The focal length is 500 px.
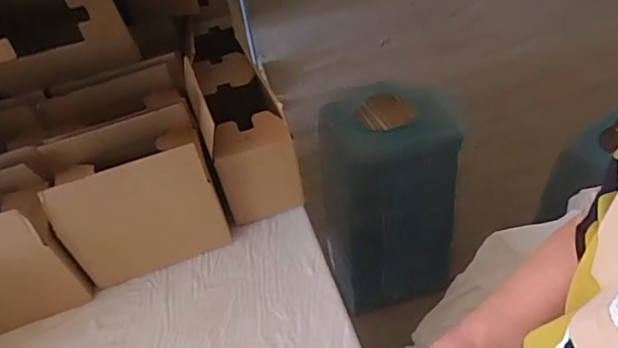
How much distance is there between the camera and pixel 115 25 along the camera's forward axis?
84.9 centimetres

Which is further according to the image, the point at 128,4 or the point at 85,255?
the point at 128,4

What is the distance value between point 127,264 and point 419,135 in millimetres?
707

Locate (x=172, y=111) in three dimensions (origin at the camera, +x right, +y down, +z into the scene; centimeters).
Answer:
(-21.6, -10.0, 79.1)

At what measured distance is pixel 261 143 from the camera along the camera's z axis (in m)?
0.783

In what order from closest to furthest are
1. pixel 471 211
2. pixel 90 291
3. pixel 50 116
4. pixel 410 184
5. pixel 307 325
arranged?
pixel 307 325 → pixel 90 291 → pixel 50 116 → pixel 410 184 → pixel 471 211

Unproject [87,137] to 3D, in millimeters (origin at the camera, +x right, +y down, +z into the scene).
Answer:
(-345, -57, 776)

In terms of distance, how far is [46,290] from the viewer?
30.45 inches

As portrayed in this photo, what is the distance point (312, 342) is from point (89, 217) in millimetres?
370

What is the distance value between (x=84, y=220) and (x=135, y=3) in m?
0.476

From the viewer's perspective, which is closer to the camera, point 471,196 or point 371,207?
point 371,207

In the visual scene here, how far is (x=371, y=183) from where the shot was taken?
49.26 inches

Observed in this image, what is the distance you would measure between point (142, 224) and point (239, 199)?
6.39 inches

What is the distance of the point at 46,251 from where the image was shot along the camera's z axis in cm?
71.5

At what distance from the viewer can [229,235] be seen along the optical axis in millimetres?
847

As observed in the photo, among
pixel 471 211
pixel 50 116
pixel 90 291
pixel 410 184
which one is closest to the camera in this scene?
pixel 90 291

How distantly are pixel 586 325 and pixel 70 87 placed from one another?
2.767ft

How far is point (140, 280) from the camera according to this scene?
830mm

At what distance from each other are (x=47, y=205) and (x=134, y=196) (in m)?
0.115

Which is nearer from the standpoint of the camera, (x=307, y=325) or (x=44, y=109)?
(x=307, y=325)

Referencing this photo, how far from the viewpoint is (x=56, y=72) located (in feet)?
2.695

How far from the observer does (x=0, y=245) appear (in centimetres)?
68.9

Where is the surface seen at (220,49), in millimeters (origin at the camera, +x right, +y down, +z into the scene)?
(-182, -255, 1022)
